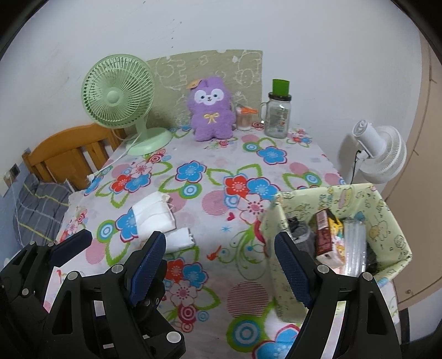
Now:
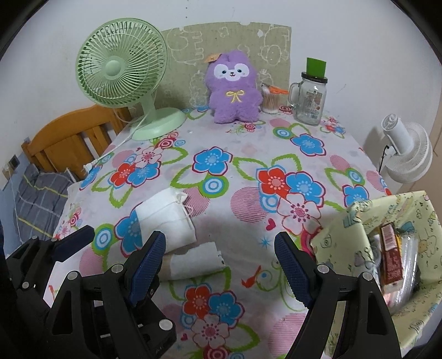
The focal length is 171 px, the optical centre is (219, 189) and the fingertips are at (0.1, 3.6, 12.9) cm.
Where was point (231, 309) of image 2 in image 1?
[198, 275]
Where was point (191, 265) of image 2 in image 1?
[171, 243]
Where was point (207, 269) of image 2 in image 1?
[182, 246]
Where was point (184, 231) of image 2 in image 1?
[167, 221]
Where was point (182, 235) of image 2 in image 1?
[165, 224]
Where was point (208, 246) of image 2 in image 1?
[183, 230]
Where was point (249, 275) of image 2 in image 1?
[212, 251]
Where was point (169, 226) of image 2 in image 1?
[156, 217]
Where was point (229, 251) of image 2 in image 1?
[198, 234]
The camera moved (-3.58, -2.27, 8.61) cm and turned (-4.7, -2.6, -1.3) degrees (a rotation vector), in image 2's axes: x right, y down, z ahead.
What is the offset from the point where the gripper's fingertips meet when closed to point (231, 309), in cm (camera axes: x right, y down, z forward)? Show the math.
In image 1: (198, 275)
Lens distortion: too large to triangulate
Estimated depth ≈ 15.3 cm
Right of the camera ≈ 1.3 cm
Down from the camera ≈ 13.2 cm
Offset = (right, down, depth) - fingertips = (1.3, 13.2, 15.3) - (0.1, 3.6, 12.9) = (1.2, 9.6, 2.4) cm
Is that point where the fingertips would close? no
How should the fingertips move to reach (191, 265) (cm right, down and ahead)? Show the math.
In image 1: (171, 243)
Lens distortion: small
With the camera's turn undone = (171, 243) rotated by (4.7, 2.6, 1.3) degrees = (179, 226)
Parallax in y = 226 - 265 = -39 px
Pixels from centre = 226 - 189 = 37 px
Depth = (focal length × move down - pixels from centre × move ahead) / parallax = (171 × (-2.27) - 37 × 8.61) / (-39) = (-388.17 - 318.57) / (-39) = -706.74 / (-39) = 18.1 cm
Right of the camera ≈ -3.2 cm
Down from the camera ≈ 8.8 cm
Offset = (right, down, depth) - fingertips = (-3.2, 8.8, 18.1) - (0.1, 3.6, 12.9) = (-3.3, 5.2, 5.2) cm
Is that point where the fingertips would close? no
